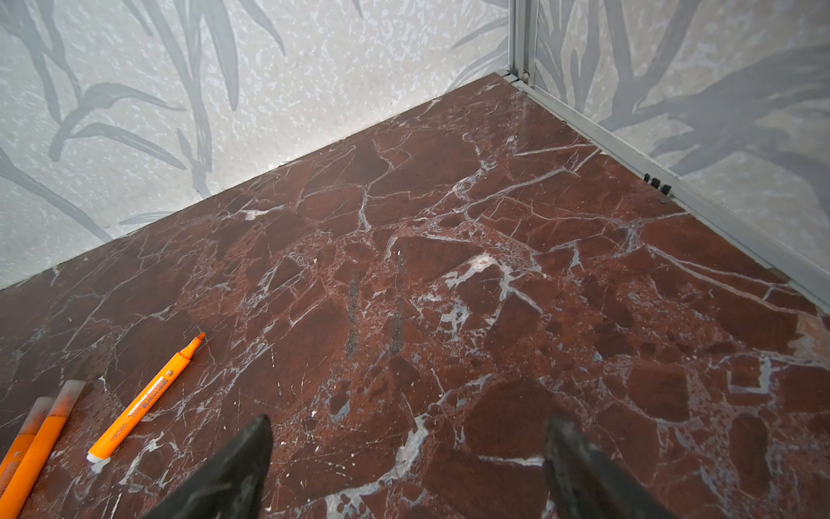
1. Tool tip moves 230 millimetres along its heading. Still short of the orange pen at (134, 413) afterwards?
No
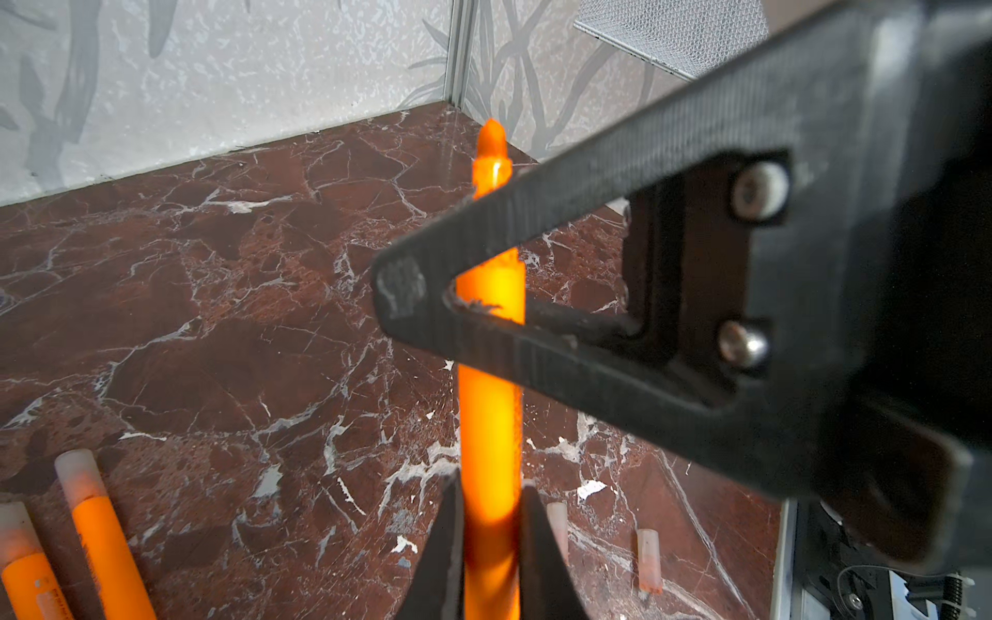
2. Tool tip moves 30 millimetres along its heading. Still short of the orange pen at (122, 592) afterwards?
Yes
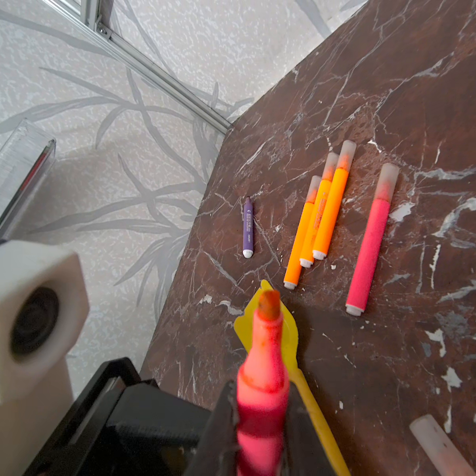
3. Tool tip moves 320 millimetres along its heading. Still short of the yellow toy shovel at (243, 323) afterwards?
No
